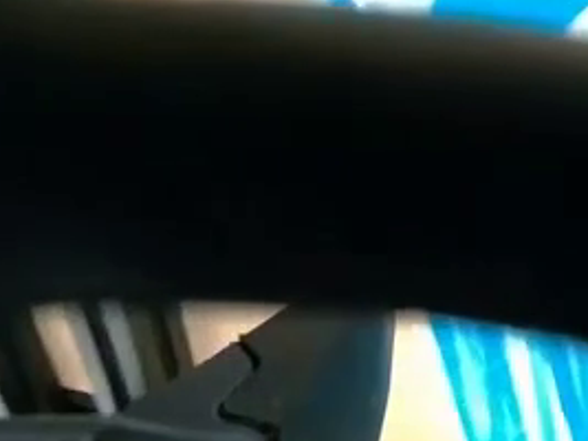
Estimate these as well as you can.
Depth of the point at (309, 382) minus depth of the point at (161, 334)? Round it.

Looks like -19 cm.

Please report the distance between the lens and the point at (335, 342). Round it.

The camera is 8 cm from the point at (335, 342).

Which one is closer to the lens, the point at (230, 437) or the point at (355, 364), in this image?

The point at (230, 437) is in front.

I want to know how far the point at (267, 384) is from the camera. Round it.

Maybe 7 cm.

